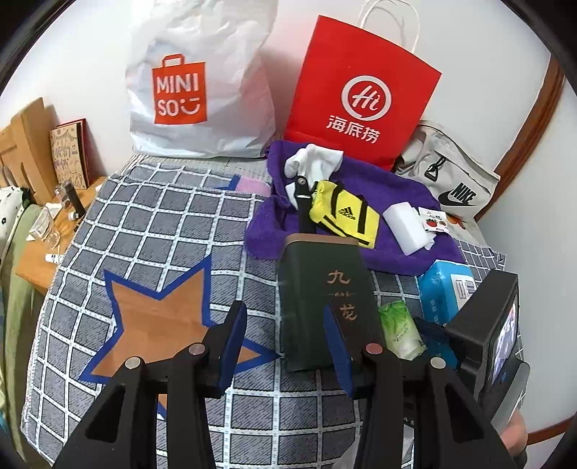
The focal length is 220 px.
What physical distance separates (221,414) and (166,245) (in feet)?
0.62

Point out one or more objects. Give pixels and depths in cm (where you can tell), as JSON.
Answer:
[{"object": "pack", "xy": [398, 328], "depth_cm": 21.9}, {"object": "checked bedcover", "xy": [151, 224], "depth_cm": 24.0}, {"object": "book", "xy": [67, 154]}]

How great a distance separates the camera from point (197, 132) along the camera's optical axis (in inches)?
10.37

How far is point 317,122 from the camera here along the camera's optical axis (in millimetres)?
335

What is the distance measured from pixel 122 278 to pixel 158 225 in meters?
0.08

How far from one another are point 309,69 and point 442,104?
369mm

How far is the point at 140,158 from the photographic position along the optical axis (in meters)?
0.30

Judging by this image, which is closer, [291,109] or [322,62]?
[322,62]

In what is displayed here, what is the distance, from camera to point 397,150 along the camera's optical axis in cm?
35.9

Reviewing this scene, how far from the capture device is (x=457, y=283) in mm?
231

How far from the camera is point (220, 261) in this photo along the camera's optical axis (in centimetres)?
23.5

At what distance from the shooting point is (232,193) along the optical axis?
298mm

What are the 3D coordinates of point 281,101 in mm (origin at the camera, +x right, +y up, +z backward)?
(-8, 309, -384)

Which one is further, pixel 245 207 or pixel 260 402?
pixel 245 207

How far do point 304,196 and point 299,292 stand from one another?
0.16m

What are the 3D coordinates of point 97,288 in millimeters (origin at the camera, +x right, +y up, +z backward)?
(-203, -41, -173)

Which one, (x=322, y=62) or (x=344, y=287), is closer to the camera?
(x=344, y=287)

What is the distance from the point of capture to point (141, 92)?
208 mm
